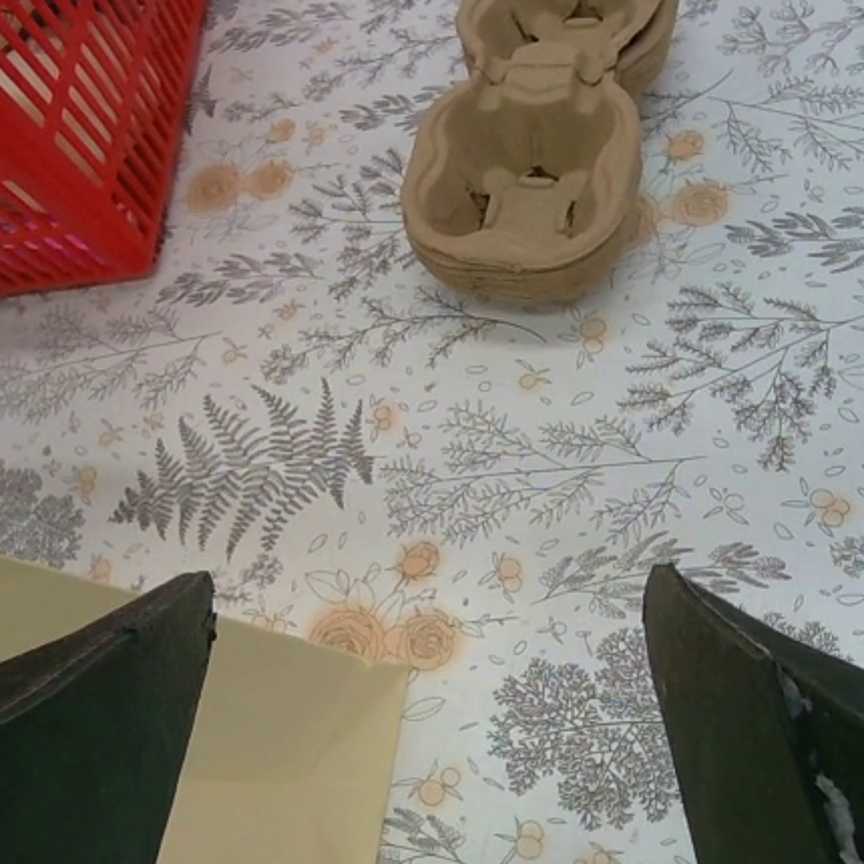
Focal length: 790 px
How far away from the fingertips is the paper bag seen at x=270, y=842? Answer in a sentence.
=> The fingertips are 0.168 m from the paper bag.
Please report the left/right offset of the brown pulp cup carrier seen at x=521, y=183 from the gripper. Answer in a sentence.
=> I'd say 0.044 m to the right.
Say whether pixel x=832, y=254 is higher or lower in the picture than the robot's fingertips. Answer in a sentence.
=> In the picture, pixel x=832, y=254 appears higher than the robot's fingertips.
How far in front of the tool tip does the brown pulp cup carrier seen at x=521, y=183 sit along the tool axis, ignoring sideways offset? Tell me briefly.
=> 0.296 m from the fingertips.
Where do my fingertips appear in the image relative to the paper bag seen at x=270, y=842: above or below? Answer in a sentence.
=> The fingertips appear above the paper bag seen at x=270, y=842 in the image.
